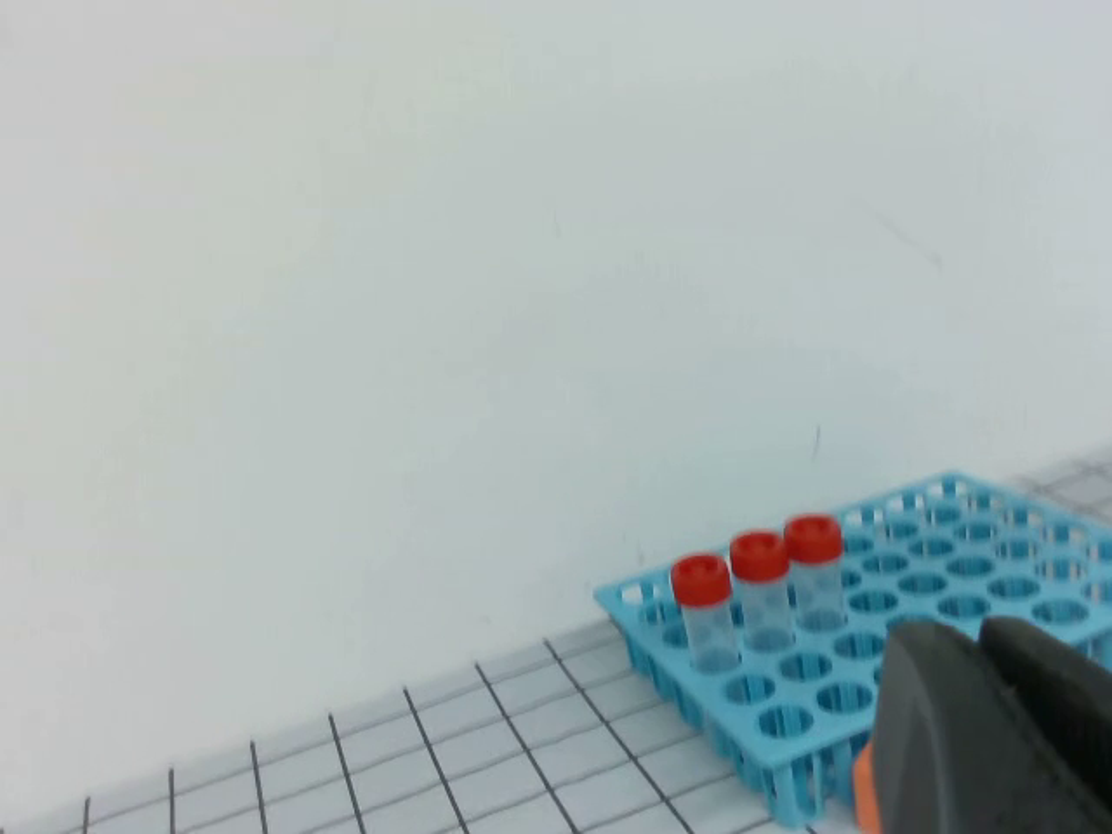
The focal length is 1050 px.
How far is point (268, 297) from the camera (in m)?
0.56
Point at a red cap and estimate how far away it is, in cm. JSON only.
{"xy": [701, 577], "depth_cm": 50.5}
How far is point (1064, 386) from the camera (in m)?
0.78
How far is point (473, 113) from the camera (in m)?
0.57
